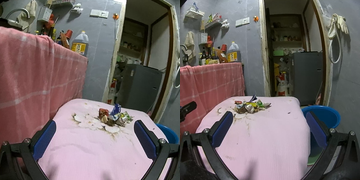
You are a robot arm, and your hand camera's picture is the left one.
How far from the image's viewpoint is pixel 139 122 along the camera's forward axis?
0.09 meters

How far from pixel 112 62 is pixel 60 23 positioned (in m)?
0.69

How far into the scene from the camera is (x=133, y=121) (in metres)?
0.36

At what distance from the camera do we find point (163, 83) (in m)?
0.86

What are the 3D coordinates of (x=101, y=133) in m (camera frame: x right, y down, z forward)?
(0.035, 0.133, 0.259)

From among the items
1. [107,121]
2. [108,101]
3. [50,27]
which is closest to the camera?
[107,121]

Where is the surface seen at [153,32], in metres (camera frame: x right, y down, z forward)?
(1.390, -1.323, 1.392)

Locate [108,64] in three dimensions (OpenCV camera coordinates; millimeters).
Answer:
(167, -229, 805)

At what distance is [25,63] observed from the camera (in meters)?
0.13

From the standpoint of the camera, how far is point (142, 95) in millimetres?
1182

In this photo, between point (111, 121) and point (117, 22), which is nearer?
point (111, 121)

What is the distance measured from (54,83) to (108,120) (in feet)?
0.75

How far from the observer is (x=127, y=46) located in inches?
73.60

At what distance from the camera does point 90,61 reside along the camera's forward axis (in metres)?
0.81

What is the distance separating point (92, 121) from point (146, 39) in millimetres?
2291

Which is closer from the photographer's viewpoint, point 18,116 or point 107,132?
point 18,116

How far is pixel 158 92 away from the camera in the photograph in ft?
3.72

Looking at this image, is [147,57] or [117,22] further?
[147,57]

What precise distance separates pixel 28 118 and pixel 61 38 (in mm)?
651

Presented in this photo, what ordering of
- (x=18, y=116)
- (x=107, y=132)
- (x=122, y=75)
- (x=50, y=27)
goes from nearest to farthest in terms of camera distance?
(x=18, y=116)
(x=107, y=132)
(x=50, y=27)
(x=122, y=75)

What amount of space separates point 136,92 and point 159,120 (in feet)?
1.68

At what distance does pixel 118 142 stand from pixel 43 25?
961mm

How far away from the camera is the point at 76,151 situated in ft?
0.61
